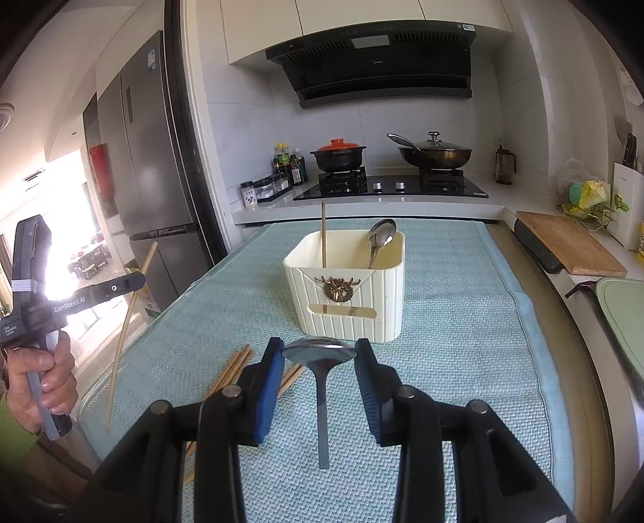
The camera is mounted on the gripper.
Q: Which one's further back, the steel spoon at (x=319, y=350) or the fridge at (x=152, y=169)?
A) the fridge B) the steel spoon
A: A
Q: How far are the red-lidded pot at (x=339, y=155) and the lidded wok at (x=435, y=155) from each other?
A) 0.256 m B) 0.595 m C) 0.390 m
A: C
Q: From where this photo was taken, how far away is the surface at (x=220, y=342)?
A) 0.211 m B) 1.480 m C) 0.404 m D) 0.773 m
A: C
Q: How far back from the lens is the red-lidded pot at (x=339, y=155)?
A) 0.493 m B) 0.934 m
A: B
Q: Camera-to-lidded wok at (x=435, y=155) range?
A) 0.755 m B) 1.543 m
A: A
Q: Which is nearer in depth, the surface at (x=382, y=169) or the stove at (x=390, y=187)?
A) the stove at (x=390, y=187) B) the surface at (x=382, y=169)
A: A
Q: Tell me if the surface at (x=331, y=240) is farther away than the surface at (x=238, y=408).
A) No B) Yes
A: B
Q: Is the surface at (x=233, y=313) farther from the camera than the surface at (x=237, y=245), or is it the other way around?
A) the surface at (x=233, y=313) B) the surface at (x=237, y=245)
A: B
